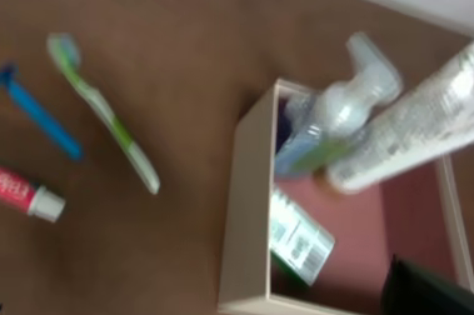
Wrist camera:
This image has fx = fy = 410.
How far does the toothbrush @ 63,50 sit from the gripper fingertips?
(A) 355 mm (B) 772 mm (C) 1678 mm
=> A
Which way must you shift to be aligned with the bottle @ 327,116: left or right?
(A) right (B) left
=> A
How far does the hand need to go straight ahead to be even with the bottle @ 327,116?
(A) 874 mm (B) 1673 mm (C) 239 mm (D) 457 mm
=> C
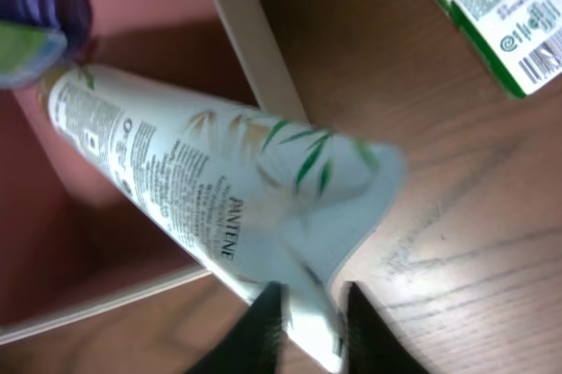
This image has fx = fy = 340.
How far does the green-white packet @ 532,35 sit from the gripper fingertips?
(A) 52 mm (B) 165 mm (C) 76 mm (D) 112 mm
=> B
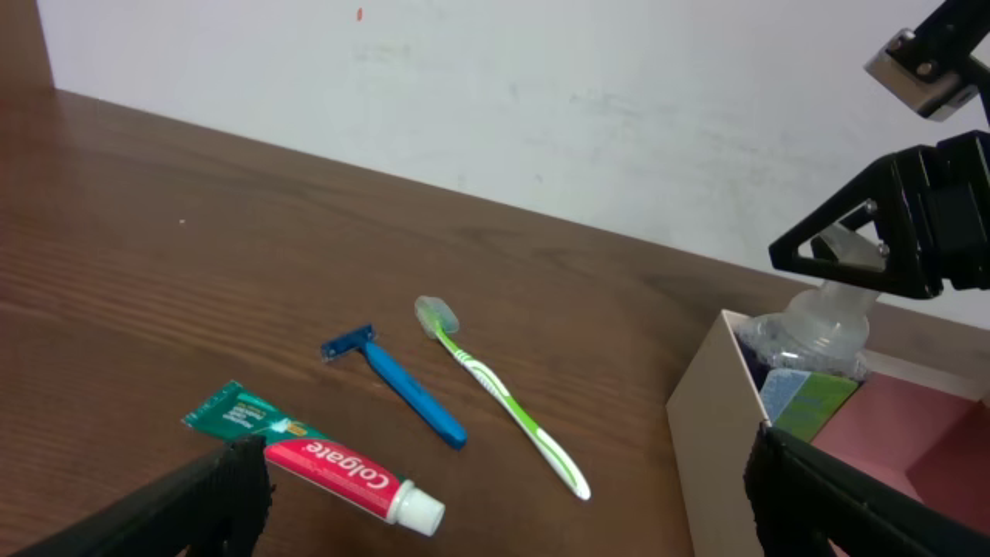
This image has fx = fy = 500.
How far does the blue razor sit from the gripper fingertips?
(A) 399 mm (B) 593 mm (C) 269 mm
=> C
